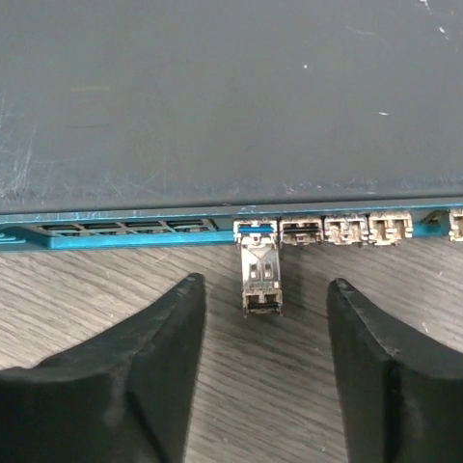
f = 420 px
How far are the tips of the gripper jaws from the port at (391, 224) in centimeters? Round it. Just the number. Answer: 5
